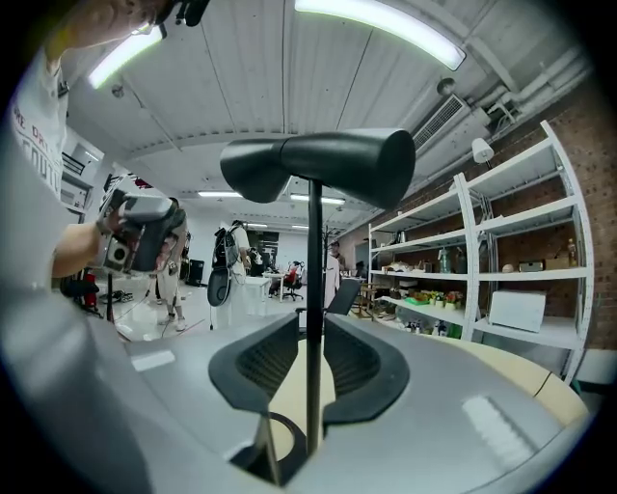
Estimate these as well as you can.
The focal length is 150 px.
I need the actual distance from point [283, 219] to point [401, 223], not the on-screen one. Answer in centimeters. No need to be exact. About 346 cm.
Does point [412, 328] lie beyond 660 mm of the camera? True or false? True.
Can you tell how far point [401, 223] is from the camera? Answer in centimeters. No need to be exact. About 221 cm.
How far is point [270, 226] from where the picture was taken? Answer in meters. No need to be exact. About 4.55 m.
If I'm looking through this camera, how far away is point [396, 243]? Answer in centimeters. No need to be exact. About 211 cm.
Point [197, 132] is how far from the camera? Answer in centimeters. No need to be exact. About 157 cm.
